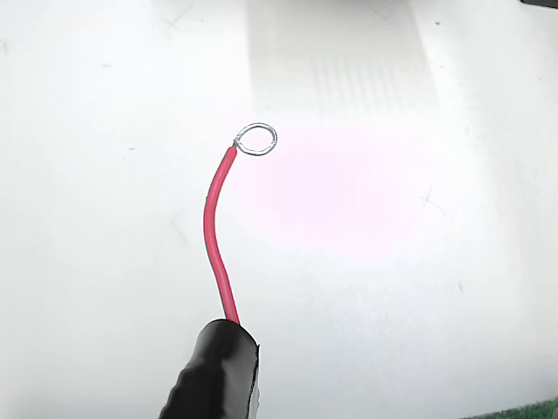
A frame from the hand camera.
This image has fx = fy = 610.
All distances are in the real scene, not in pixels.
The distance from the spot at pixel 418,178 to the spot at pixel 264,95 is 8.2 cm.
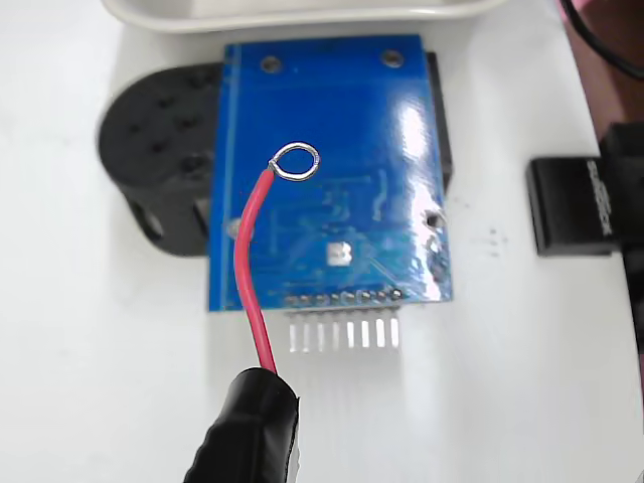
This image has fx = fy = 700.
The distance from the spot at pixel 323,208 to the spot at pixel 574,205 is 13.6 cm.
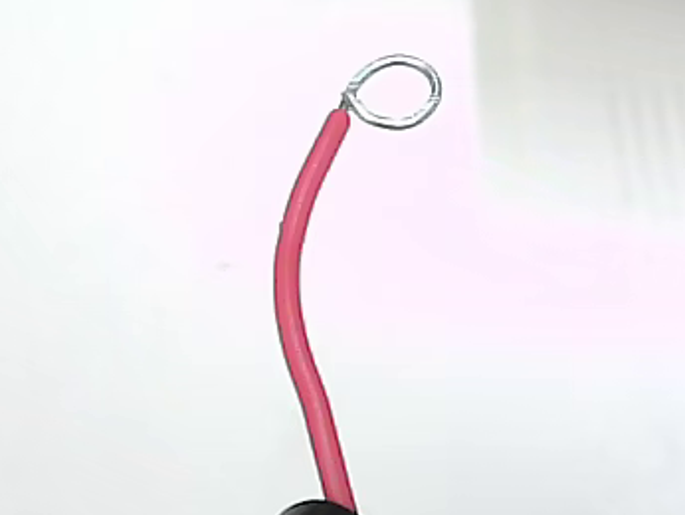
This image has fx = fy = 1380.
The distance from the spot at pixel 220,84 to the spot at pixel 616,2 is 9.7 cm.
